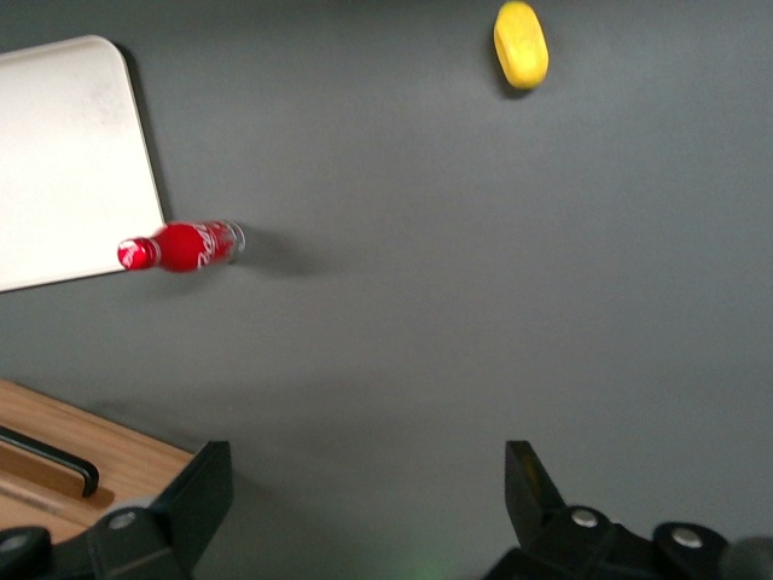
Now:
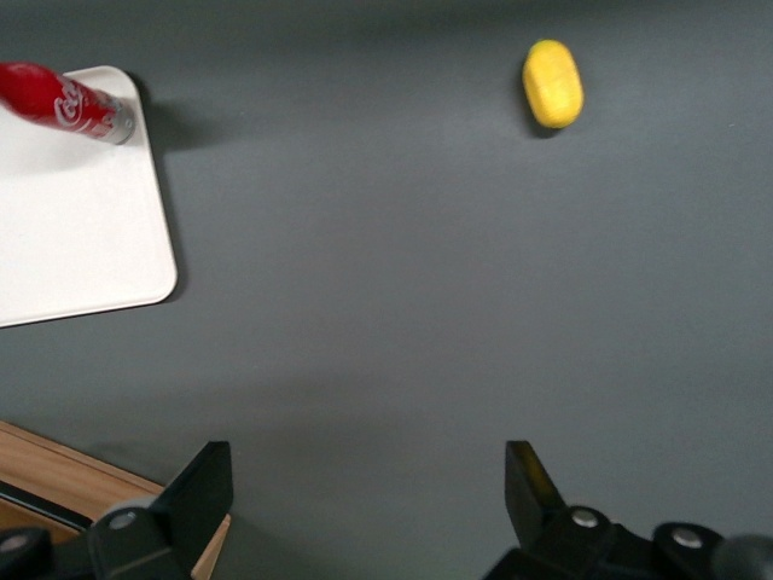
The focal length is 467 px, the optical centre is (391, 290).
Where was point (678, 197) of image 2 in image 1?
[643, 153]
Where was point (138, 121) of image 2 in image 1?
[125, 90]
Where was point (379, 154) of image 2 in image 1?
[358, 116]
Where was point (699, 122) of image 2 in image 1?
[663, 80]
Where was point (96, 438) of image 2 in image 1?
[95, 395]
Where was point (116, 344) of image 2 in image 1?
[112, 306]
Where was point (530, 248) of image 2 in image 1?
[504, 204]
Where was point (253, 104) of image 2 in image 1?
[235, 71]
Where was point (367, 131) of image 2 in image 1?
[346, 94]
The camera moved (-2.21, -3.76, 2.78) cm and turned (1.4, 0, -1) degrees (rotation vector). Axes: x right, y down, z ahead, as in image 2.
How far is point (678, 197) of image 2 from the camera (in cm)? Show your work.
In image 1: (643, 153)
Lens distortion: small
With the camera's turn undone = (643, 153) rotated by (-1.4, 0, 1) degrees = (644, 170)
Disparity in x = 644 - 678 = -34 px
Pixels from centre = 644 - 391 = 253 px
Depth = (focal length · move right - pixels from centre · move ahead) / disparity = (467 · (-2.21) - 253 · 2.78) / (-34) = (-1032.07 - 703.34) / (-34) = -1735.41 / (-34) = 51.0 cm
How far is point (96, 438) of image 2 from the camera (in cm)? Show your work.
In image 1: (95, 395)
Lens distortion: small
With the camera's turn undone = (95, 395) rotated by (-1.4, 0, 1) degrees = (91, 402)
Disparity in y = 402 - 438 = -36 px
Pixels from centre = 402 - 290 = 112 px
Depth = (focal length · move down - pixels from centre · move ahead) / disparity = (467 · (-3.76) - 112 · 2.78) / (-36) = (-1755.92 - 311.36) / (-36) = -2067.28 / (-36) = 57.4 cm
